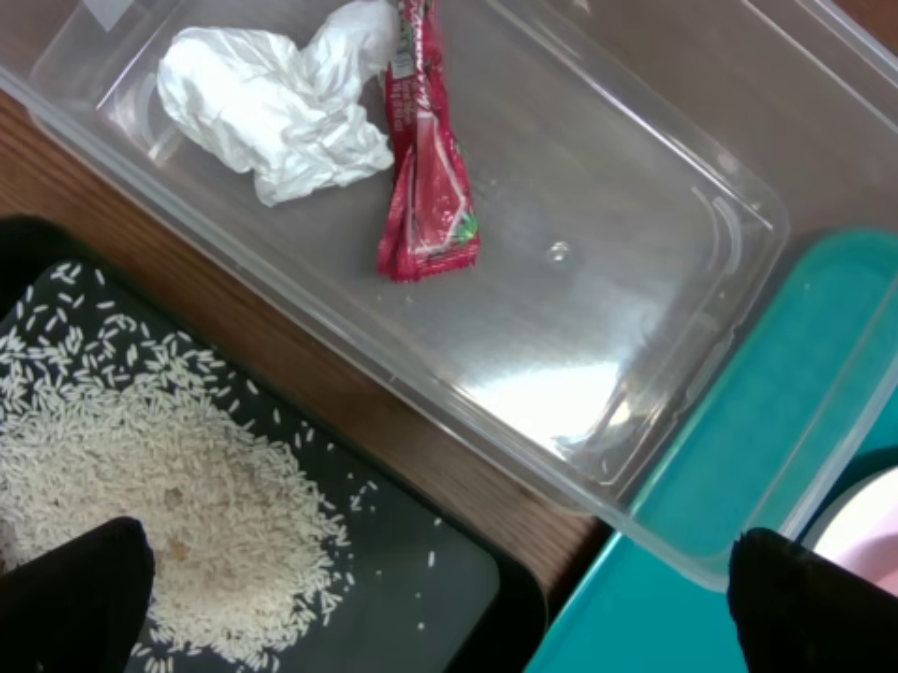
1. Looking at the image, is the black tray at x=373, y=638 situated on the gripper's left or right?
Easy: left.
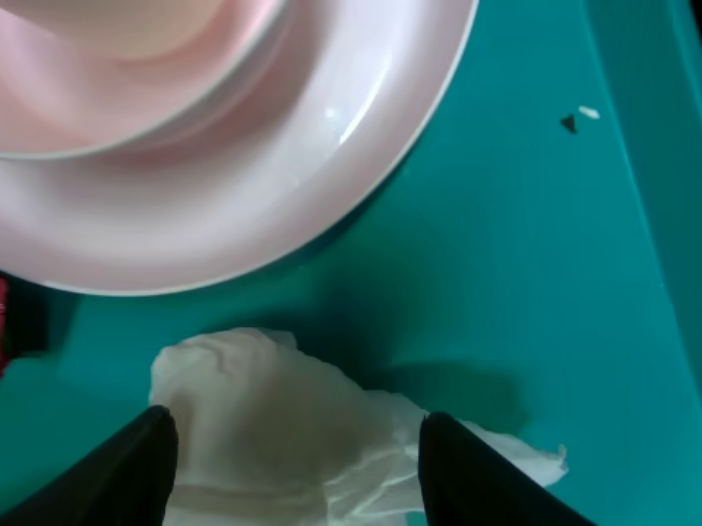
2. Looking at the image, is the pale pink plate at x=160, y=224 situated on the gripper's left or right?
Easy: left.
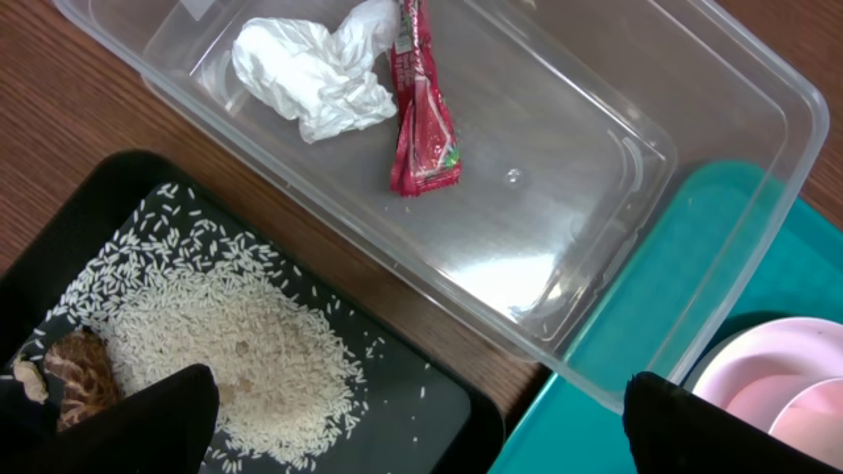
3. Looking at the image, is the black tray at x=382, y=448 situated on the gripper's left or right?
Easy: left.
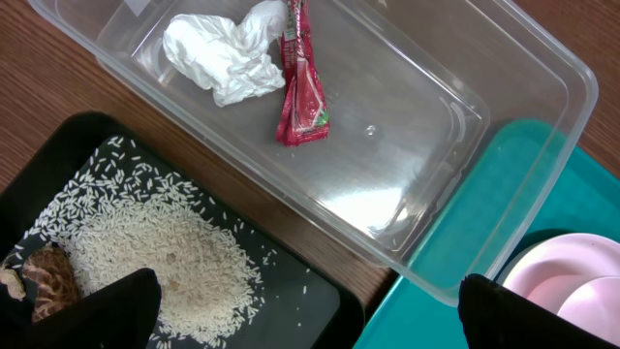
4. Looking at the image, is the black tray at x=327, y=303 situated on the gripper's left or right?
Easy: right.
